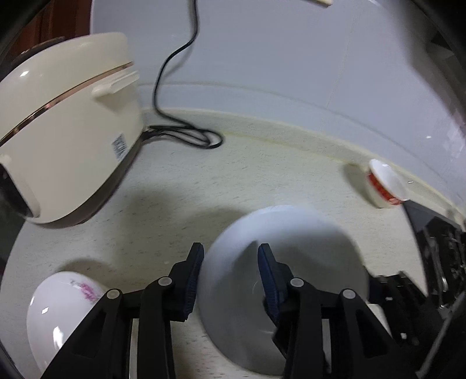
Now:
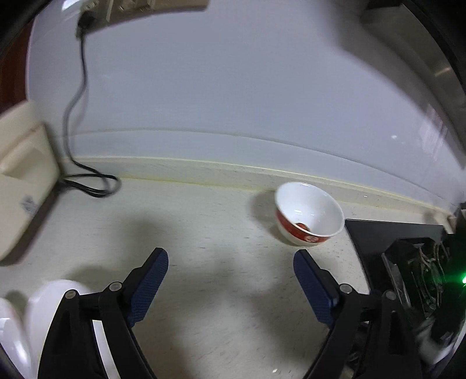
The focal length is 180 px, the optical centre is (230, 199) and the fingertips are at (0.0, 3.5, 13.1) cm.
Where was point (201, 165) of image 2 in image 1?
[303, 132]
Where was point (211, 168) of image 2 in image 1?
[311, 137]
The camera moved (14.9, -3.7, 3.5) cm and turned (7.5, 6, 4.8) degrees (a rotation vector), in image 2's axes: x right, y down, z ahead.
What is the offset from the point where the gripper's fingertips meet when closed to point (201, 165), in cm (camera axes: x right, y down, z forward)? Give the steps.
In image 1: (303, 132)
Lens distortion: too large to triangulate
Depth by eye ≈ 30.3 cm
Right of the camera = (x - centre x) · depth / focal length = (201 - 230) · 30.3 / 180 = -4.9 cm
Down from the camera = (y - centre y) · depth / focal length = (165 - 199) · 30.3 / 180 = -5.7 cm
From the fingertips = (right, down, depth) - fingertips = (-4.9, -5.7, 30.3) - (0.0, 3.5, 13.1) = (-4.9, -9.2, 17.2) cm
Between the fingers? no
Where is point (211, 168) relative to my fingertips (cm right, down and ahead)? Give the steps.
In image 1: (311, 137)
Lens distortion: too large to triangulate
Depth by eye ≈ 30.5 cm
Right of the camera = (x - centre x) · depth / focal length = (211 - 230) · 30.5 / 180 = -3.2 cm
Down from the camera = (y - centre y) · depth / focal length = (168 - 199) · 30.5 / 180 = -5.3 cm
From the fingertips = (right, down, depth) - fingertips = (-3.2, -5.3, 30.5) - (0.0, 3.5, 13.1) = (-3.2, -8.8, 17.4) cm
Between the fingers? no
